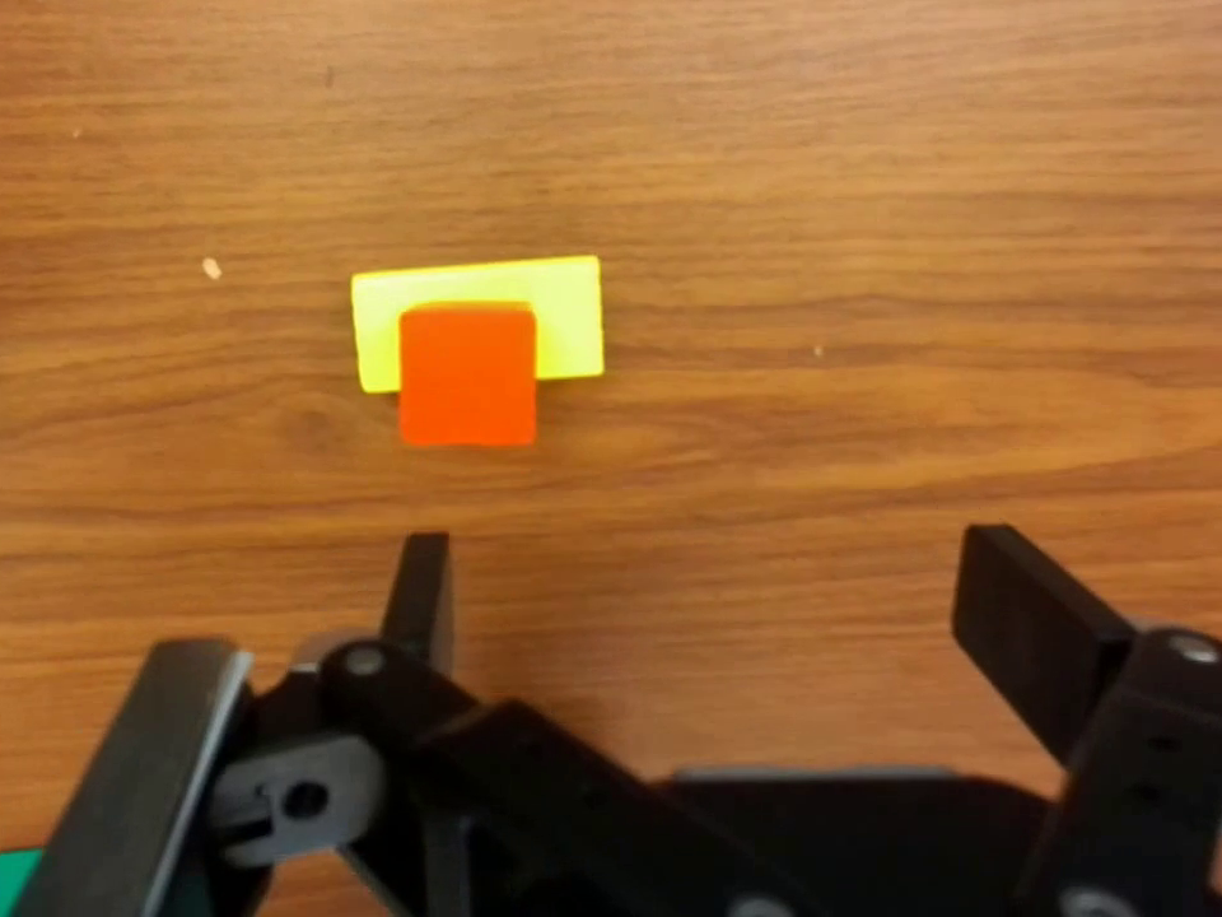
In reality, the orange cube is 3 cm wide.
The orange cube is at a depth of 20 cm.
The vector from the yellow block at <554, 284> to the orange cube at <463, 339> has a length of 3 cm.
